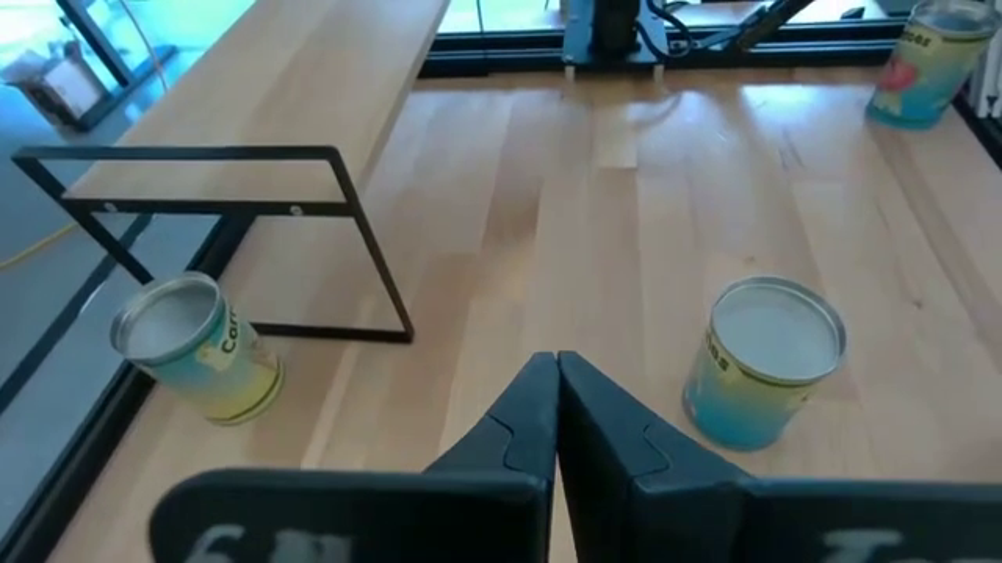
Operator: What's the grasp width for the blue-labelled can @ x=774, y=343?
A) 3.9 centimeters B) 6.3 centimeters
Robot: B)
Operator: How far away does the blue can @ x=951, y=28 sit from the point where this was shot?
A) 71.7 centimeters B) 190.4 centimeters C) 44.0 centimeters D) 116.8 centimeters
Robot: C)
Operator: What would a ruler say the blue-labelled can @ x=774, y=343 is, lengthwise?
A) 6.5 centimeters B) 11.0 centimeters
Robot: B)
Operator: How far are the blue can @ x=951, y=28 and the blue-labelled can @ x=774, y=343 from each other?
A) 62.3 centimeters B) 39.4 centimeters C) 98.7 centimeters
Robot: B)
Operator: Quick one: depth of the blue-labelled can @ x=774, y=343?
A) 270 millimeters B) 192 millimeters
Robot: A)
